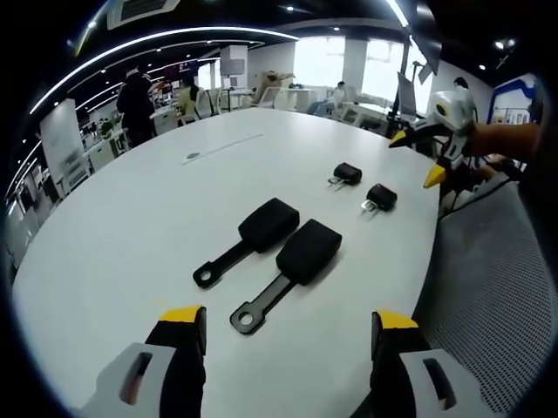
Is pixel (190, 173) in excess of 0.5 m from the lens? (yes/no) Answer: no
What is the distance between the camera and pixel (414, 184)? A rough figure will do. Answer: 0.39 m
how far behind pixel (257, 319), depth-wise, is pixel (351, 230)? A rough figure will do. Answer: 0.10 m
